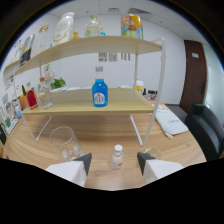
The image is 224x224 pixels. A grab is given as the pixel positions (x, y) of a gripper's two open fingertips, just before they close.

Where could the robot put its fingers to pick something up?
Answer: [[108, 157], [126, 155]]

